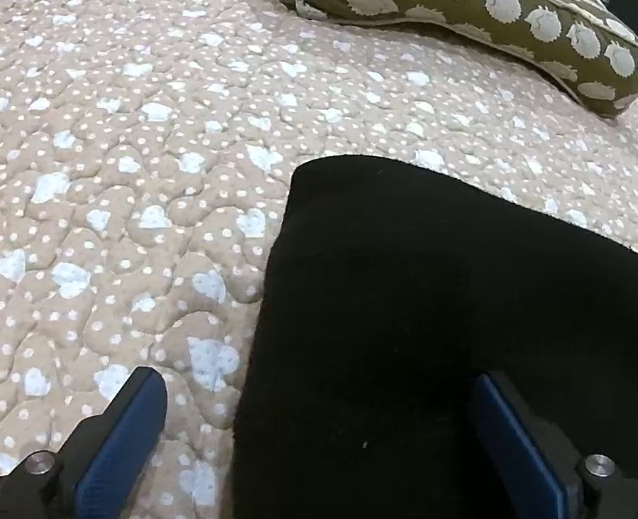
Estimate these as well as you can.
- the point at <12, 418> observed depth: 10.1 centimetres
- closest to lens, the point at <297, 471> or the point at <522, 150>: The point at <297, 471>
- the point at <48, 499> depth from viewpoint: 5.9 centimetres
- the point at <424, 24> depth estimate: 35.6 centimetres
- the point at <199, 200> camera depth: 16.6 centimetres
